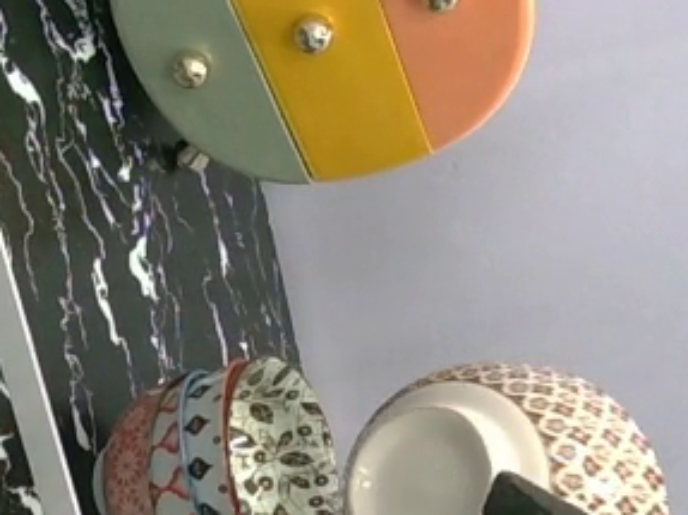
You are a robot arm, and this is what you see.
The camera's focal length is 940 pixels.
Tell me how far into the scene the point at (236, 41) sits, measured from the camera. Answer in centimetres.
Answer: From the lens, the point at (236, 41) is about 56.8 centimetres away.
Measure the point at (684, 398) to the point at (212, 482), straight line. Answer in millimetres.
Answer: The distance from the point at (684, 398) to the point at (212, 482) is 499 millimetres.
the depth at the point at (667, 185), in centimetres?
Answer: The point at (667, 185) is at a depth of 78.2 centimetres.
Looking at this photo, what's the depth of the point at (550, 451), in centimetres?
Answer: Looking through the camera, the point at (550, 451) is about 27.8 centimetres away.
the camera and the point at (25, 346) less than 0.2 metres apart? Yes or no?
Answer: No.
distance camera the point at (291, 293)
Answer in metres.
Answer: In camera coordinates, the point at (291, 293) has a depth of 0.836 metres.
